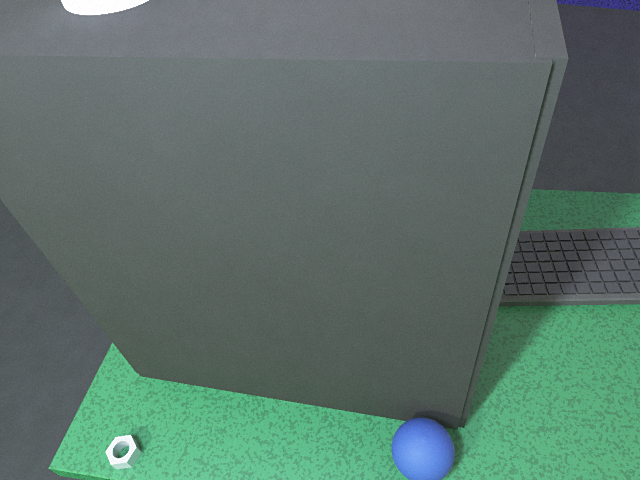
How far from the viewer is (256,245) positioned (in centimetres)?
40.5

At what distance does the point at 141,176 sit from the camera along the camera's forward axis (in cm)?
37.2

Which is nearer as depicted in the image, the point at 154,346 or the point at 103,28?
the point at 103,28

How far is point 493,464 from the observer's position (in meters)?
0.555

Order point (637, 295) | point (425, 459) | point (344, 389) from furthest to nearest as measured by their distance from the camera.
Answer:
1. point (637, 295)
2. point (344, 389)
3. point (425, 459)

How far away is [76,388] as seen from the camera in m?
1.461

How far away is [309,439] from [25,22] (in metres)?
0.497

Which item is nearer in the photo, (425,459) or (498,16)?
(498,16)

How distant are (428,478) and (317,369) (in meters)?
0.157

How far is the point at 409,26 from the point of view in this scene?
286 millimetres

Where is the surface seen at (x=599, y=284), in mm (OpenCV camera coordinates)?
(377, 60, 677)

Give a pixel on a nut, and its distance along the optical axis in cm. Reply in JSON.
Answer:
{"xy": [117, 448], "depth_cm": 60.2}

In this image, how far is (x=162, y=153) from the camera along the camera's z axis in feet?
1.147

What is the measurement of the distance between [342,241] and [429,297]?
90mm

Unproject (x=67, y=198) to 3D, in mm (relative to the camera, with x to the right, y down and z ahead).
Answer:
(-208, -34, 412)

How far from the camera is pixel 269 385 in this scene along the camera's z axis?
60.5 centimetres

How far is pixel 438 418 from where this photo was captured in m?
0.572

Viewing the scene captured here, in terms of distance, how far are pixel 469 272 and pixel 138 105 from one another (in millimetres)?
259
